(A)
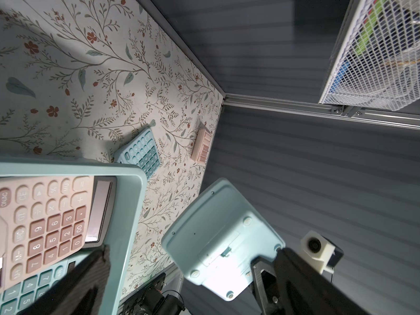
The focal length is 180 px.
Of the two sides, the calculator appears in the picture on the left.
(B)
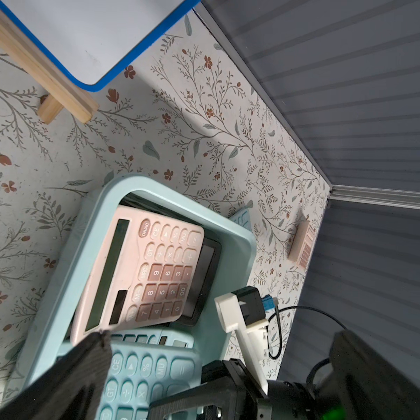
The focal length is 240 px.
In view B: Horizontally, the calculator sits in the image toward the left.
